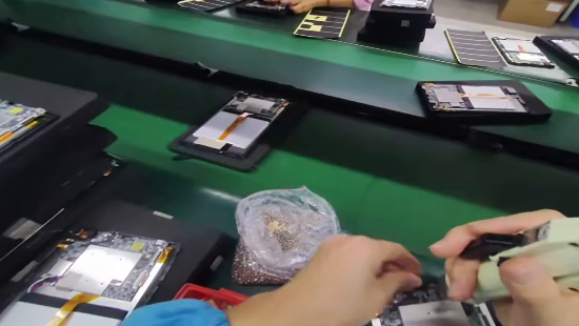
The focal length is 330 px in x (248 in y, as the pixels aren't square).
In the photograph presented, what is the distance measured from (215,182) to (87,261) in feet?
0.64

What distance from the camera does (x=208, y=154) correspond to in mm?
572

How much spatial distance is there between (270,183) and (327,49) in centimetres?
55.6

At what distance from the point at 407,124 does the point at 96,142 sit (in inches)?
19.96

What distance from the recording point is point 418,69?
764 mm

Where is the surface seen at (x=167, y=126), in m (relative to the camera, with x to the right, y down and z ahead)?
(-0.234, -0.097, 0.680)

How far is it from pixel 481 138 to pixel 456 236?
0.48m

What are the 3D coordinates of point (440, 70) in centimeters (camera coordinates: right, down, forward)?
(36.6, -29.6, 74.7)

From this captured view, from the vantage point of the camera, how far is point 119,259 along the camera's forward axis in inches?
15.07

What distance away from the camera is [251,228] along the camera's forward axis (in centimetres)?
42.5

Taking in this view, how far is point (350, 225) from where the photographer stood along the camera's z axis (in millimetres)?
461

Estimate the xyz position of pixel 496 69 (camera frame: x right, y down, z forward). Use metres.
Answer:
(0.521, -0.310, 0.755)

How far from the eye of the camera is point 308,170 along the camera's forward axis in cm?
54.7

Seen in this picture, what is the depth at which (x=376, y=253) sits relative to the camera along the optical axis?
0.26 meters

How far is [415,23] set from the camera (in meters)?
0.78

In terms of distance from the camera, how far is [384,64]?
30.96 inches
